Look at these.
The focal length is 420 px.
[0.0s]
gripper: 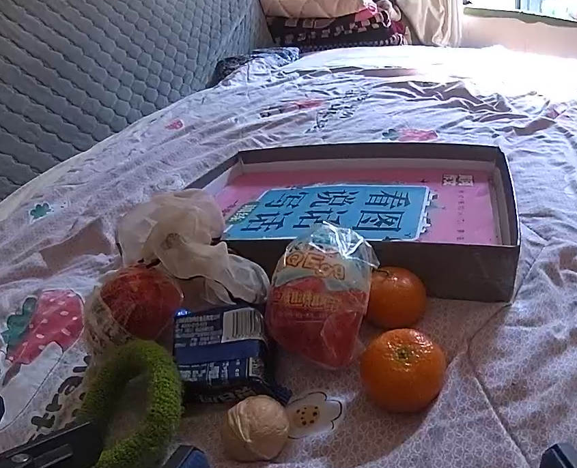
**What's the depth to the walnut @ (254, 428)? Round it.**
16 centimetres

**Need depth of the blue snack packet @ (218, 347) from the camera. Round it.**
21 centimetres

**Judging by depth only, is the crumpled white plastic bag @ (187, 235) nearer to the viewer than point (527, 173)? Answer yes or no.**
yes

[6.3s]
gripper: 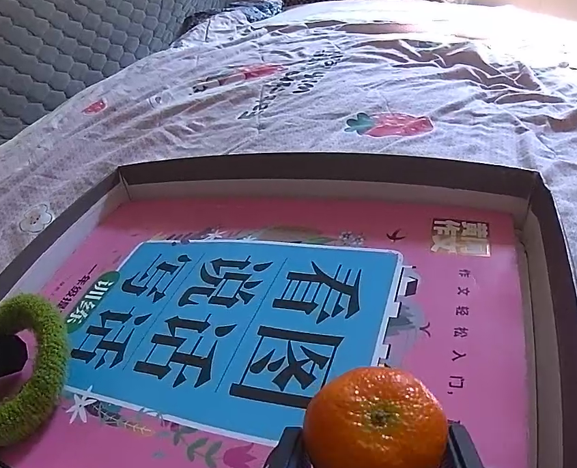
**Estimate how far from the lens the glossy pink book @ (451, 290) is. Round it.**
18 centimetres

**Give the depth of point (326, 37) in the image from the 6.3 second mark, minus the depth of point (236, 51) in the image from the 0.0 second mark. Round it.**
-91 centimetres

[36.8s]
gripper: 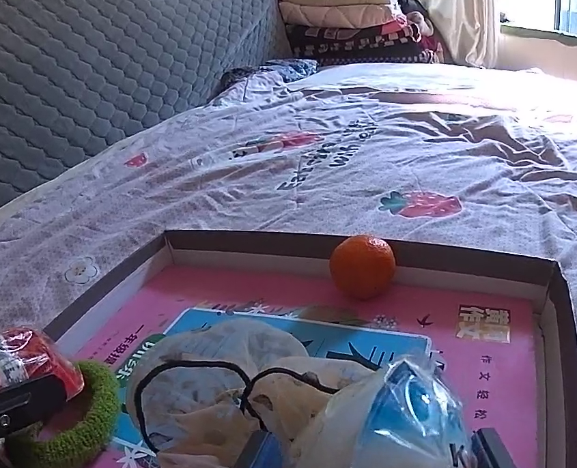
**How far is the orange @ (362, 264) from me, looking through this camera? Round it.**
25 centimetres

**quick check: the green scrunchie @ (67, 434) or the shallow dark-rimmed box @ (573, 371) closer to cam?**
the shallow dark-rimmed box

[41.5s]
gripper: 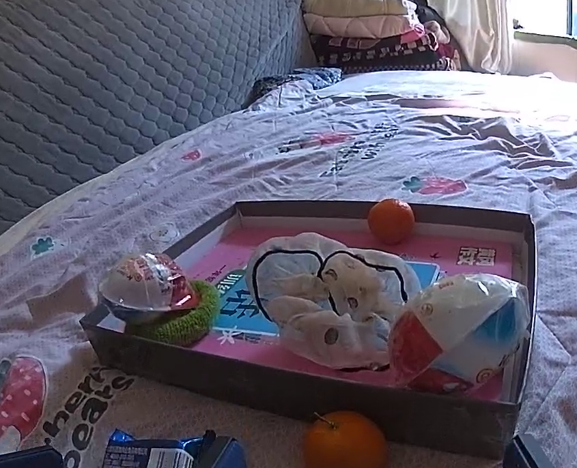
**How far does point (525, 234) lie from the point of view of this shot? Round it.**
31 centimetres

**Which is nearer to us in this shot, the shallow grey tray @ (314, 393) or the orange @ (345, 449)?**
the orange

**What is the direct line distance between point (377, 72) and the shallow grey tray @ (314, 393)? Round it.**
172 centimetres

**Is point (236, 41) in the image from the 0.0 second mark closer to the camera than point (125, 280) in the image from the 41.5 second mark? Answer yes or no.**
no

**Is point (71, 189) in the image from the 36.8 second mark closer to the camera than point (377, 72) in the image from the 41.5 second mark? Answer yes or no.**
yes

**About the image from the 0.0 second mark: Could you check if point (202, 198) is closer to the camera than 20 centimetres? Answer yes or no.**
no

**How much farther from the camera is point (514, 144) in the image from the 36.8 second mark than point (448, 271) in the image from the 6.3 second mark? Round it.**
31 centimetres

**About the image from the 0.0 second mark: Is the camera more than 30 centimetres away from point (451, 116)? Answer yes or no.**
yes

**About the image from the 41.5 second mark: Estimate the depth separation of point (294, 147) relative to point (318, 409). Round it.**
50 centimetres

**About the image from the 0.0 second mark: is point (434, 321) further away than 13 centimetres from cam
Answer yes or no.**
yes

